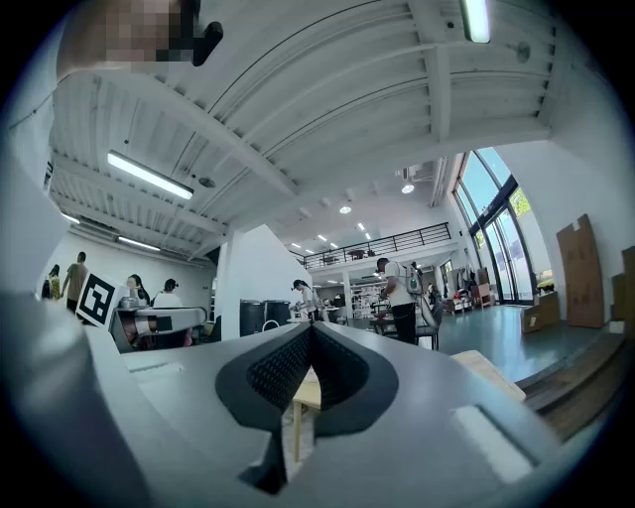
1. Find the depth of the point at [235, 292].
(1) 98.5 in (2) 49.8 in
1
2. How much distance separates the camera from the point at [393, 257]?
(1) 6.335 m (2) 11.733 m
1
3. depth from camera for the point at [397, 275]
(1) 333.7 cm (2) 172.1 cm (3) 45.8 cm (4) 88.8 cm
2
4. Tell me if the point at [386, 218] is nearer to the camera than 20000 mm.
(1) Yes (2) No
1
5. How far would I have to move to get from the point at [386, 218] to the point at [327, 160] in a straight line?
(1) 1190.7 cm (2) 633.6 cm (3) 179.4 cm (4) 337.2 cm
2
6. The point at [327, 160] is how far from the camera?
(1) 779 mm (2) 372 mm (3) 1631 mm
3
